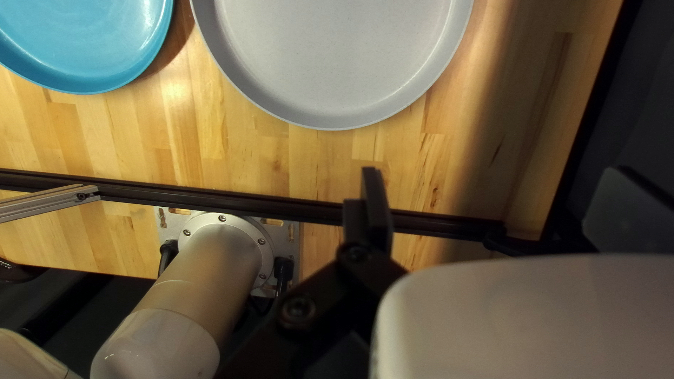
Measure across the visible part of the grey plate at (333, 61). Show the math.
True size: about 21.5 cm
Edge pixels: (218, 65), (446, 65)
Apparent size = 446 - 218 = 228 px
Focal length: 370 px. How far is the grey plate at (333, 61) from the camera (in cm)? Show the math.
Distance = focal length * true size / apparent size = 370 * 21.5 / 228 = 34.9 cm
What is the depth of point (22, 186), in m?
0.47
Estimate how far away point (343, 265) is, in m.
0.10
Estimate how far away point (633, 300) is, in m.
0.07
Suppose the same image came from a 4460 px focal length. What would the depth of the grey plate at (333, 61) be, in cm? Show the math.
Distance = focal length * true size / apparent size = 4460 * 21.5 / 228 = 420.6 cm
